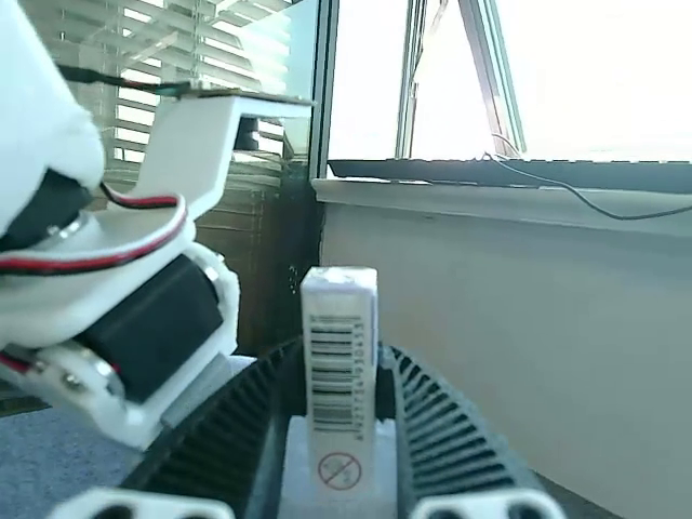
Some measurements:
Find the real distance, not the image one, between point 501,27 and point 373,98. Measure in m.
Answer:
Looks like 0.294 metres.
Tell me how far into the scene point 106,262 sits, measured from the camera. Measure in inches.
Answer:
Depth: 4.6 inches.
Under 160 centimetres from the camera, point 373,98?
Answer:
yes
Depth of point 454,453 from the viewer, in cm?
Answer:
It's about 8.7 centimetres away.
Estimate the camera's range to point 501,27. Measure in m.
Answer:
Close to 0.866 metres.
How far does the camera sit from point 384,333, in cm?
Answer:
Around 64.1 centimetres.
